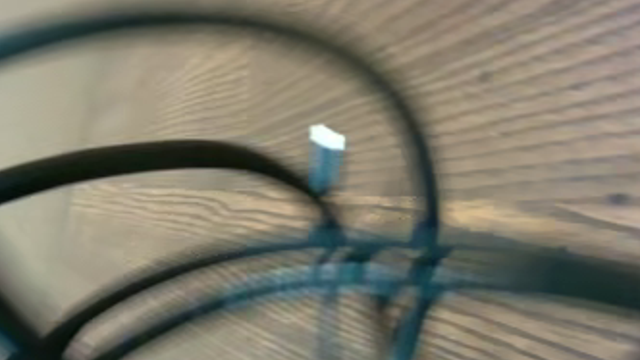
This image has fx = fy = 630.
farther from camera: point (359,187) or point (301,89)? point (301,89)
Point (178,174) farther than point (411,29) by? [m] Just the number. 0.208
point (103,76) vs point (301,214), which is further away point (103,76)
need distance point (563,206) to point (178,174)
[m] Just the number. 0.367
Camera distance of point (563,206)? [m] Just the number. 0.222
